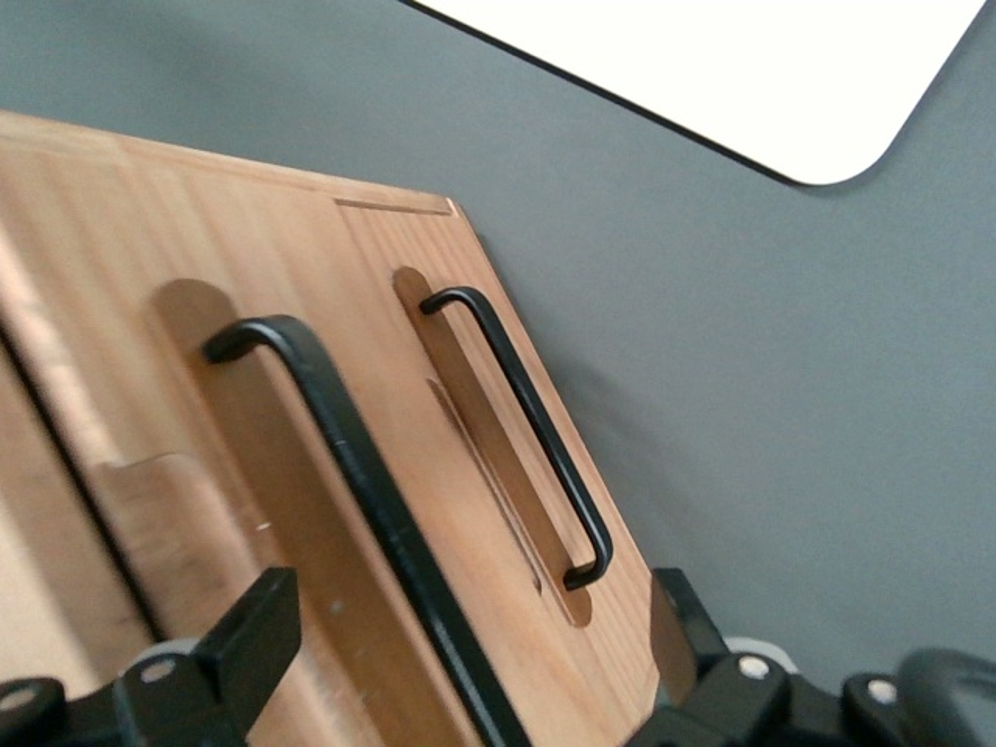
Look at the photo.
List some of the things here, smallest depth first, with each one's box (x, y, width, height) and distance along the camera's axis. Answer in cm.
wooden drawer cabinet: [0, 115, 660, 630]; 16.2 cm
white board: [417, 0, 568, 185]; 33.9 cm

